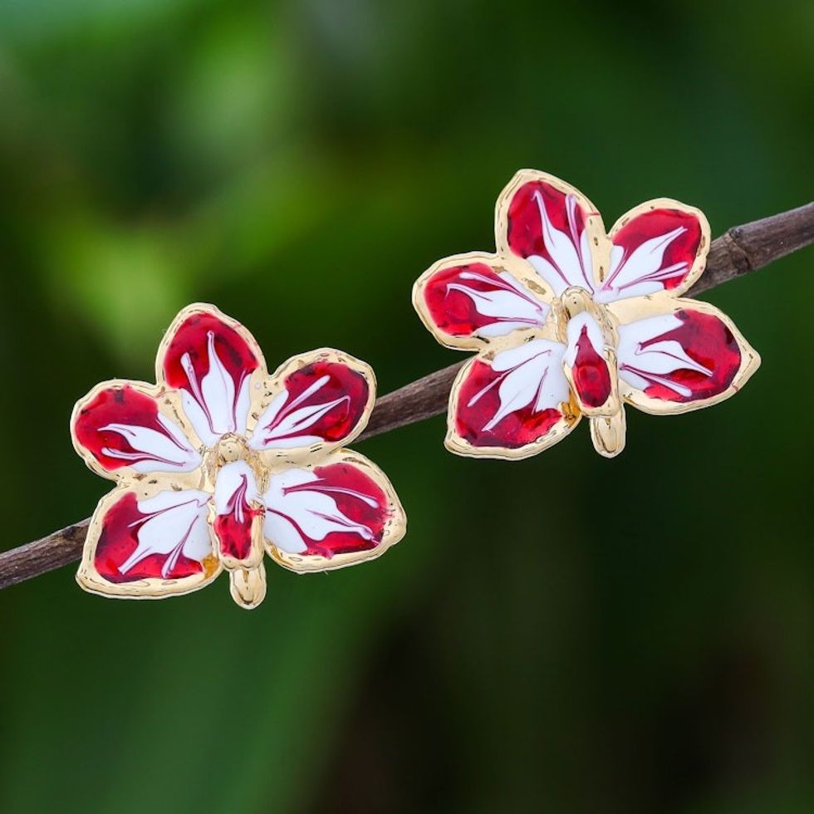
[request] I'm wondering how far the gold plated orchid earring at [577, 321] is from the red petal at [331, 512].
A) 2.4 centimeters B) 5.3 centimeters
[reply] A
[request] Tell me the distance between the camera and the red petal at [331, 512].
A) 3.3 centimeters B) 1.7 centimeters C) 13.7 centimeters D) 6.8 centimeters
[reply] C
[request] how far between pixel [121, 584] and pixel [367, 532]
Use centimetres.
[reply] 1.9 centimeters.
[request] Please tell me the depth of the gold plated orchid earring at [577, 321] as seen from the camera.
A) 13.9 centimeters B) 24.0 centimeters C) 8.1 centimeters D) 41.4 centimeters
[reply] A
